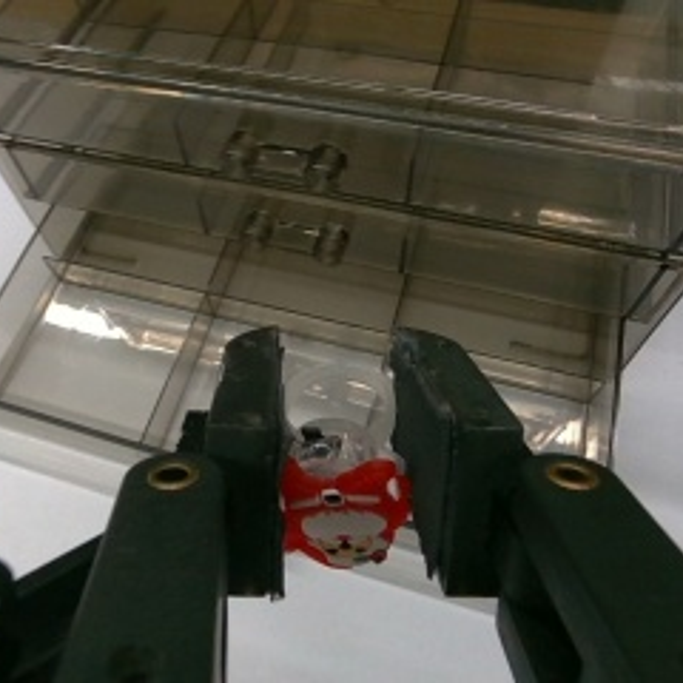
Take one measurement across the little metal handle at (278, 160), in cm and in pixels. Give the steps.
Physical size: about 3.5 cm
Edges: (222, 152), (343, 170)
Size in the image = sqrt((343 - 222)^2 + (170 - 152)^2) = 122 px
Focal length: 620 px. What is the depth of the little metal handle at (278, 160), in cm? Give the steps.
Distance from the camera = focal length * physical size / size in the image = 620 * 3.5 / 122 = 17.8 cm
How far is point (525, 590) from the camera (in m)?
0.068
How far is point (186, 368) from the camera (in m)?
0.241
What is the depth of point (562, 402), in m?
0.220
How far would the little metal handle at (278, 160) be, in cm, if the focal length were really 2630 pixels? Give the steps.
Distance from the camera = focal length * physical size / size in the image = 2630 * 3.5 / 122 = 75.5 cm
